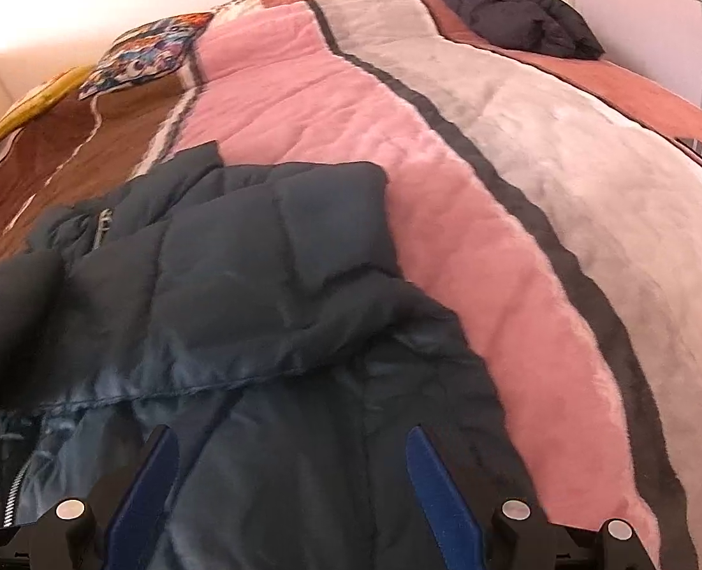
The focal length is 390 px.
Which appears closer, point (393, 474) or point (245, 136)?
point (393, 474)

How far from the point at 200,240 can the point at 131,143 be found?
0.532 meters

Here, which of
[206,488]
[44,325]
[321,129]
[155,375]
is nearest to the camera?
[206,488]

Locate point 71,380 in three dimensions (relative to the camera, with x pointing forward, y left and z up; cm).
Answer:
(18.5, 16.3, -5.3)

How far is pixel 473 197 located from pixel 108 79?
3.813 ft

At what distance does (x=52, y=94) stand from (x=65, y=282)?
3.961 feet

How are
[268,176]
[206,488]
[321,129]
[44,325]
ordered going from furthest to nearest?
[321,129], [268,176], [44,325], [206,488]

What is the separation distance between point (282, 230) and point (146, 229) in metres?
0.136

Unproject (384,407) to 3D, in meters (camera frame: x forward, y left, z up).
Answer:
(0.173, -0.016, -0.054)

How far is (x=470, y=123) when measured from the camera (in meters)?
0.435

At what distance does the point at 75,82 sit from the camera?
103.7 centimetres

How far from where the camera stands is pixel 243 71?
3.110 ft

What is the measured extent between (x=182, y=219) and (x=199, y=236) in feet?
0.145

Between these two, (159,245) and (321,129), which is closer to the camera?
(159,245)

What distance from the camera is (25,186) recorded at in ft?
2.193

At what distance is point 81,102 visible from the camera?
0.946 metres

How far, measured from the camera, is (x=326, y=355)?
184 millimetres

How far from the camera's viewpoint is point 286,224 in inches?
10.03

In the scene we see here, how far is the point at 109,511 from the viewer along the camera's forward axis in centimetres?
6.0

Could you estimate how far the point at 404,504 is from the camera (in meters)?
0.137

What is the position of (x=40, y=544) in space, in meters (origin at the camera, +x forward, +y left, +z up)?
(0.043, 0.055, -0.047)

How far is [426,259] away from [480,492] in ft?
0.667

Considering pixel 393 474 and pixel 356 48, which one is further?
pixel 356 48
